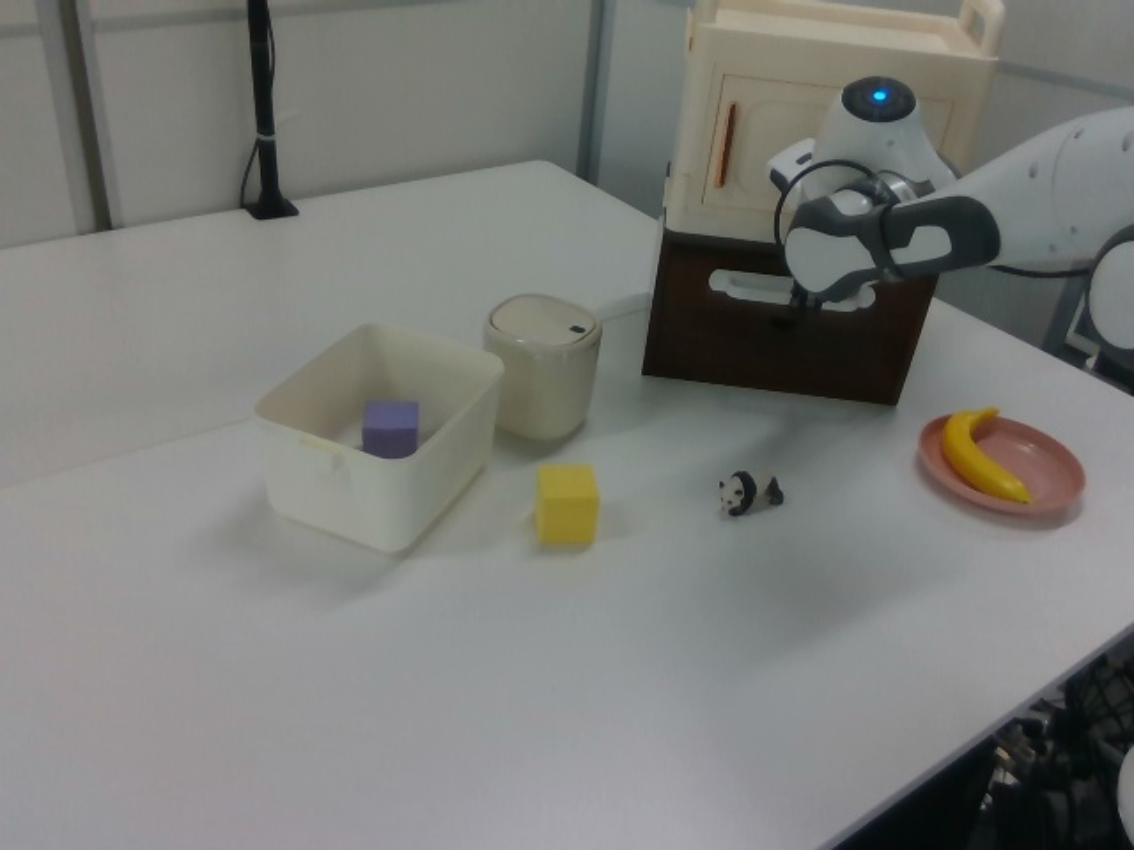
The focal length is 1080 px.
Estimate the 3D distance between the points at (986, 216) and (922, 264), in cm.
7.7
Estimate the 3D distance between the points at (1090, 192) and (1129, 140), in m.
0.04
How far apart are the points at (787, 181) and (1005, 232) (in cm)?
35.9
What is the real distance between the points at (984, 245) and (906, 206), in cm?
8.7
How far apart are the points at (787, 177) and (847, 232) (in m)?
0.22
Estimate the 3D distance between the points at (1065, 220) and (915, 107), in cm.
27.0
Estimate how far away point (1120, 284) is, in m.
0.67
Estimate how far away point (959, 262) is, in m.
0.88
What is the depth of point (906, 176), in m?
1.02
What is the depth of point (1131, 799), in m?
0.67
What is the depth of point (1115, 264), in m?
0.68
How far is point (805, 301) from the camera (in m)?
1.24
